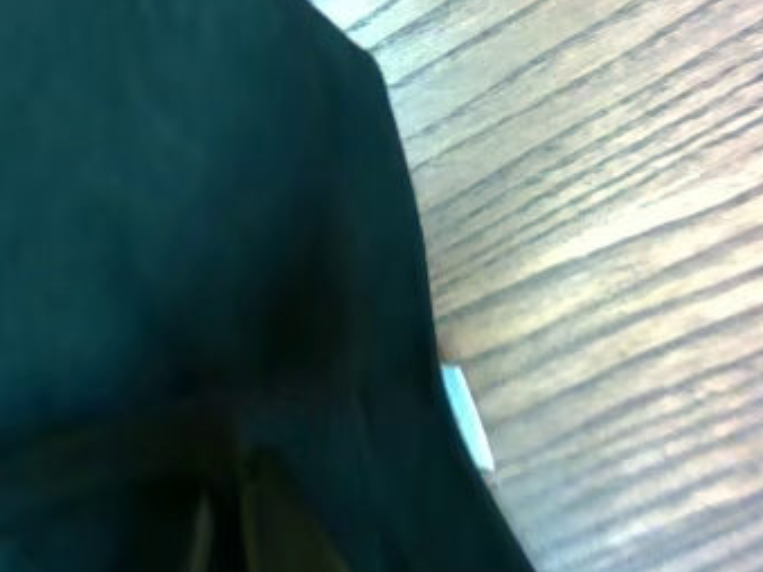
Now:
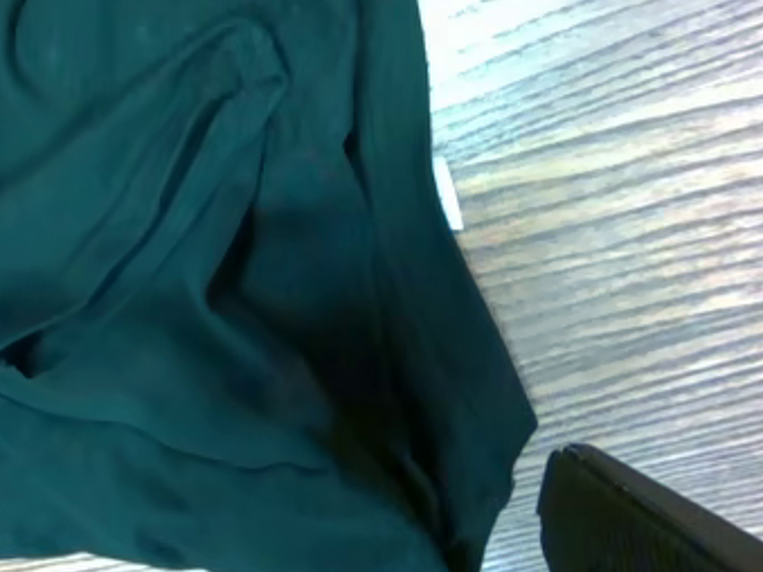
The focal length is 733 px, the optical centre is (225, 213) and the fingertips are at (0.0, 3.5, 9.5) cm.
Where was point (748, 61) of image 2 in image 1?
[675, 169]
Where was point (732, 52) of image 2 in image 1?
[654, 159]
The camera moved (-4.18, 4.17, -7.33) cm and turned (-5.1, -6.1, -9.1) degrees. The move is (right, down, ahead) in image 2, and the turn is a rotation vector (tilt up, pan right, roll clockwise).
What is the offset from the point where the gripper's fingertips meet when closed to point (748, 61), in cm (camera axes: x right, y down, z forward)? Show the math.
Match in image 1: (675, 169)
Lens distortion: small
Without the rotation = (675, 169) rotated by (5.1, 6.1, 9.1) degrees = (800, 182)
Parallax in y = 182 − 61 = 121 px
Pixels from centre = 182 − 213 = -31 px
Depth = (focal length × move down − pixels from centre × move ahead) / parallax = (733 × 4.17 − (-31) × (-7.33)) / 121 = (3056.61 − 227.23) / 121 = 2829.38 / 121 = 23.4 cm
Right of the camera ≈ 16.9 cm
Down from the camera ≈ -4.9 cm
From the fingertips = (right, down, depth) − fingertips = (16.9, -4.9, 23.4) − (0.0, 3.5, 9.5) = (16.9, -8.4, 13.9) cm
Between the fingers? no
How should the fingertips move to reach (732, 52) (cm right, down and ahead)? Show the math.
Match in image 1: (654, 159)
Lens distortion: small
Without the rotation = (654, 159) rotated by (5.1, 6.1, 9.1) degrees = (778, 168)
Parallax in y = 168 − 52 = 116 px
Pixels from centre = 168 − 213 = -45 px
Depth = (focal length × move down − pixels from centre × move ahead) / parallax = (733 × 4.17 − (-45) × (-7.33)) / 116 = (3056.61 − 329.85) / 116 = 2726.76 / 116 = 23.5 cm
Right of the camera ≈ 16.5 cm
Down from the camera ≈ -5.2 cm
From the fingertips = (right, down, depth) − fingertips = (16.5, -5.2, 23.5) − (0.0, 3.5, 9.5) = (16.5, -8.7, 14.0) cm
Between the fingers? no
